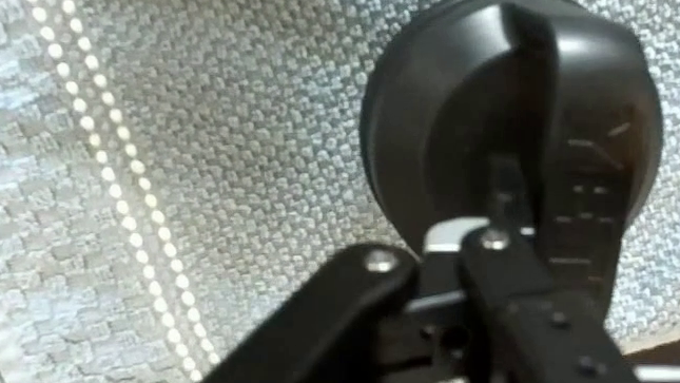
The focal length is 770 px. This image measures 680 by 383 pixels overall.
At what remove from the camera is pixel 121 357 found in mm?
270

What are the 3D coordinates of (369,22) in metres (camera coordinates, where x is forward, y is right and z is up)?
(0.228, 0.009, 0.050)

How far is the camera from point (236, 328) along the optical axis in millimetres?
264

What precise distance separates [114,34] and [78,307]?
89mm

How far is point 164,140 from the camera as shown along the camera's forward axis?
0.806ft

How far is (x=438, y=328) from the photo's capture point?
4.68 inches

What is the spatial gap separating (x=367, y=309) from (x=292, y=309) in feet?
0.034

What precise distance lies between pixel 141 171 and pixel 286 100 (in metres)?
0.050

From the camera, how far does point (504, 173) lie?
15.4 cm

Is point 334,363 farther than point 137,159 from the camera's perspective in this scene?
No

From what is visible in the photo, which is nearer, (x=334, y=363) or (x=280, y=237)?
(x=334, y=363)

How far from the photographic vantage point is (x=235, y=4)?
230mm

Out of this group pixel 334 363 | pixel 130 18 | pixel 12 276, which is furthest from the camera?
pixel 12 276

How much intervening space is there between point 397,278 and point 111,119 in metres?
0.153

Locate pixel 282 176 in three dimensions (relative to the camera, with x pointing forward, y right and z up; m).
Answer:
(0.247, -0.017, 0.005)

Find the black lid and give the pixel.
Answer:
[466,102]

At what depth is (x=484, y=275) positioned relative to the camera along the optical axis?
0.381 ft

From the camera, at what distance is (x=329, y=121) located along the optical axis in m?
0.240
